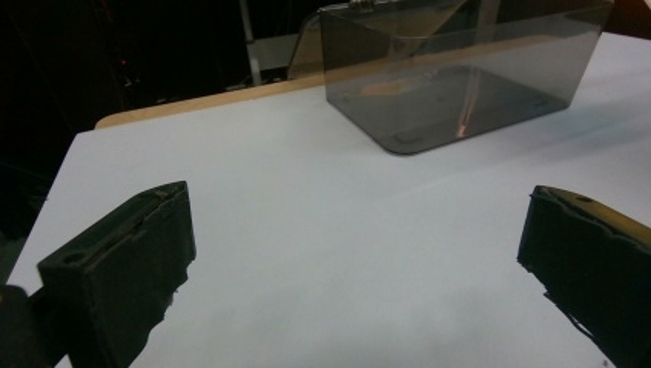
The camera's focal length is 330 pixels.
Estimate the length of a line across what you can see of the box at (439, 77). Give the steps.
Physical size ≈ 25.3 cm
Opposite edges: (326, 77), (581, 77)
Size in the image = 581 - 326 = 255 px
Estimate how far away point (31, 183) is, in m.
1.042
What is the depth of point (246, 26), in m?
1.553
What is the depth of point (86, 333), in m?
0.060
